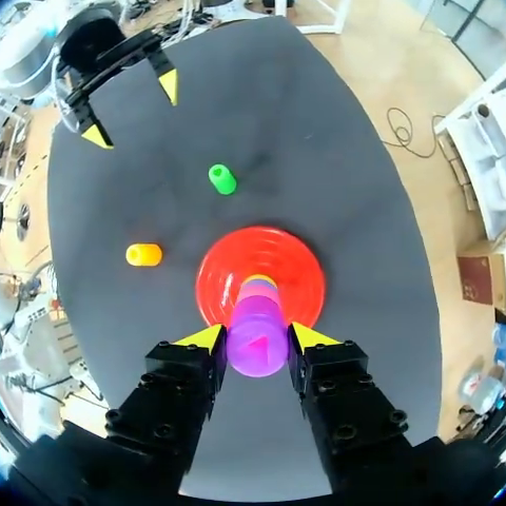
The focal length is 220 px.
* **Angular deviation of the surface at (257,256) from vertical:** 87 degrees
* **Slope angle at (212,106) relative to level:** 0 degrees
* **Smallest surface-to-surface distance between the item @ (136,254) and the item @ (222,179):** 117mm
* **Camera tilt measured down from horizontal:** 83 degrees
